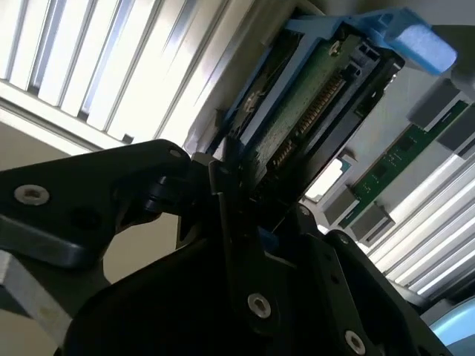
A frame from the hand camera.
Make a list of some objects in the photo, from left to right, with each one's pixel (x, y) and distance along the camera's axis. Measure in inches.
- green circuit board: [318, 70], 4.7 in
- green circuit board: [415, 139], 9.2 in
- light blue plastic object: [459, 324], 12.6 in

